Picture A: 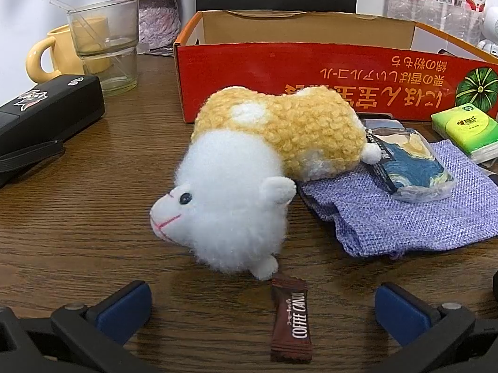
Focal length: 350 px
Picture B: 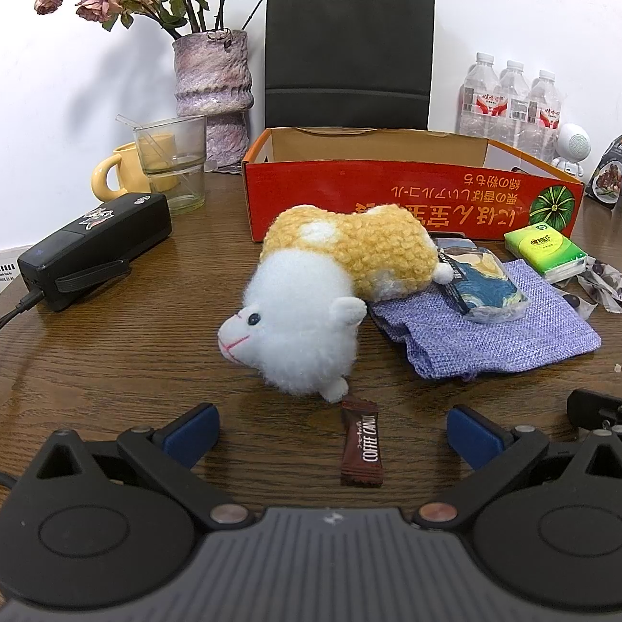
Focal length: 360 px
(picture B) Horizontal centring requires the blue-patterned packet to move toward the left.
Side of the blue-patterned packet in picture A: right.
